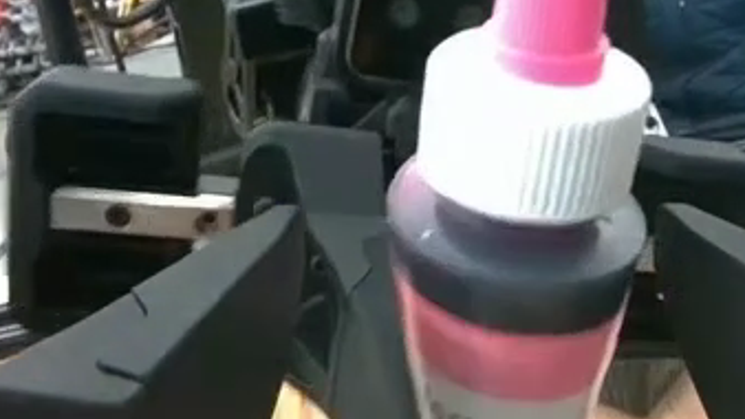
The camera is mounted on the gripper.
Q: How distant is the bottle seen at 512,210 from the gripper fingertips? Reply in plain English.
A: Straight-line range from the fingertips to the bottle seen at 512,210: 28mm.
